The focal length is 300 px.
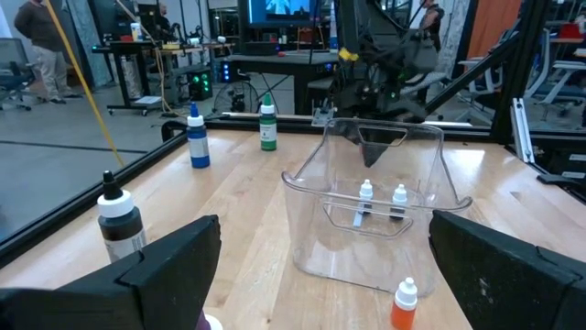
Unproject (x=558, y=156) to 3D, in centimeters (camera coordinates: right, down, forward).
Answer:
(58.2, -2.6, 64.8)

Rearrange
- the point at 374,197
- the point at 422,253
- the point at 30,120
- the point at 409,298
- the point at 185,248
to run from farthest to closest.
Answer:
the point at 30,120 → the point at 374,197 → the point at 422,253 → the point at 409,298 → the point at 185,248

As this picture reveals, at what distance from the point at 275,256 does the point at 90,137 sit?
349.6 centimetres

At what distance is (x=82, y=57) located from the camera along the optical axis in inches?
178.12

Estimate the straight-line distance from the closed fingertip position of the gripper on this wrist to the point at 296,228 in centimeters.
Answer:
18.2

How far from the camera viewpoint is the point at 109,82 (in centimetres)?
502.8

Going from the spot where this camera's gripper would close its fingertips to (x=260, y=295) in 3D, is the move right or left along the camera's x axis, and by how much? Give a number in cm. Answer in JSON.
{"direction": "left", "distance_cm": 4.3}

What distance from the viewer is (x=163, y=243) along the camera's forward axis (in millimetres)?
79

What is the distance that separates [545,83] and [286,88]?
2.62m

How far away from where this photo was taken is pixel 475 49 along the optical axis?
3.80 metres

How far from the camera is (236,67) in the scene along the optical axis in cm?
125.9

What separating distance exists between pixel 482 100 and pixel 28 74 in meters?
5.42

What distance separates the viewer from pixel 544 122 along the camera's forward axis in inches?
111.99

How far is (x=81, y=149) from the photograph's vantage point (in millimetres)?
2785

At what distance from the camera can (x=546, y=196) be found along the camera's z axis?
1.467ft

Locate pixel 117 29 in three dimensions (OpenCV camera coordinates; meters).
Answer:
(-2.195, -1.703, 3.620)

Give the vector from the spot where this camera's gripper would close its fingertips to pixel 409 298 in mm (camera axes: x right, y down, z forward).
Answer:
(80, 84, 123)

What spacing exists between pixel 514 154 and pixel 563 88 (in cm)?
327.1

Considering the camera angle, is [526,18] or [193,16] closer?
[526,18]

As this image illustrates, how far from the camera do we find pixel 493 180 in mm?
499

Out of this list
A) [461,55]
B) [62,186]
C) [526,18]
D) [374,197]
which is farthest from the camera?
[461,55]

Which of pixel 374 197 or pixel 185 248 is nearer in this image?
pixel 185 248

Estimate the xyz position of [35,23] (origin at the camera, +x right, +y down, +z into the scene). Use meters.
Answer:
(-3.098, -1.718, 3.497)

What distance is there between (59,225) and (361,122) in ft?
1.44

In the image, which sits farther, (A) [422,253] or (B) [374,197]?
(B) [374,197]

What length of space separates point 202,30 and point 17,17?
6.869ft

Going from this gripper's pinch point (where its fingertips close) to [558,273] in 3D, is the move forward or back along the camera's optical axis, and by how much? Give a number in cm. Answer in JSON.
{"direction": "back", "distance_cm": 4.9}
